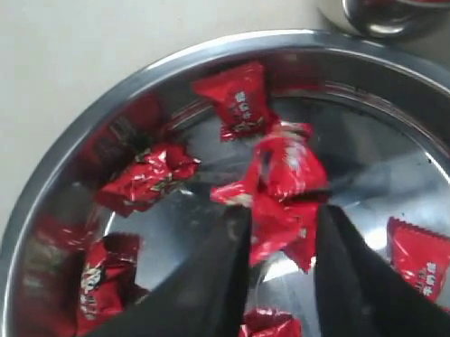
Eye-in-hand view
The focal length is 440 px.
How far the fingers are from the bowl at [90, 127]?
9.2 cm.
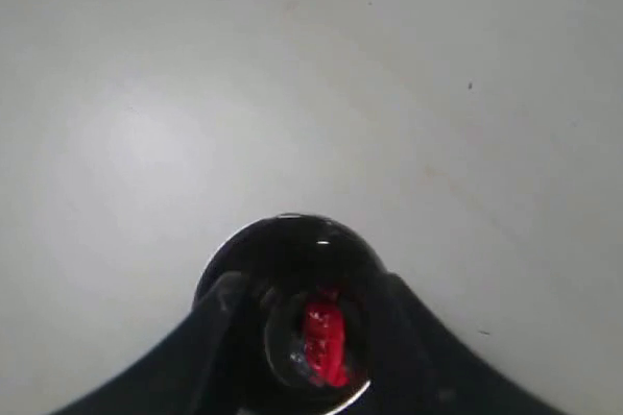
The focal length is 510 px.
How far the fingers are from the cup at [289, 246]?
6.1 cm.
